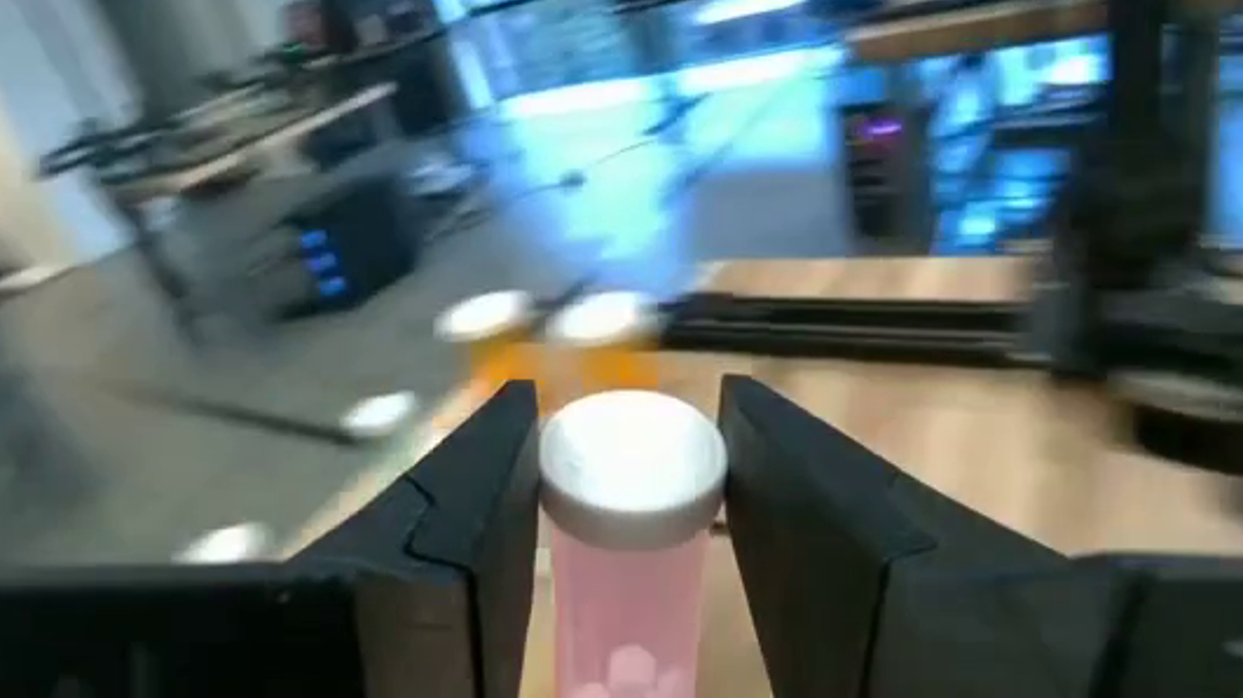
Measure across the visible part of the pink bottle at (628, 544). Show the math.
True span ≈ 2.1 cm
Edges: (551, 544), (705, 544)
Span in the image = 705 − 551 = 154 px
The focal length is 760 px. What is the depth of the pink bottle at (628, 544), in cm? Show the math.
Distance from the camera = focal length × true span / span in the image = 760 × 2.1 / 154 = 10.4 cm
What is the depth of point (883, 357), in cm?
65.0
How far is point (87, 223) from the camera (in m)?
4.116
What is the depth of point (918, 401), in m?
0.590
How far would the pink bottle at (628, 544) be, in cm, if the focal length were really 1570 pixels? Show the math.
Distance from the camera = focal length × true span / span in the image = 1570 × 2.1 / 154 = 21.4 cm
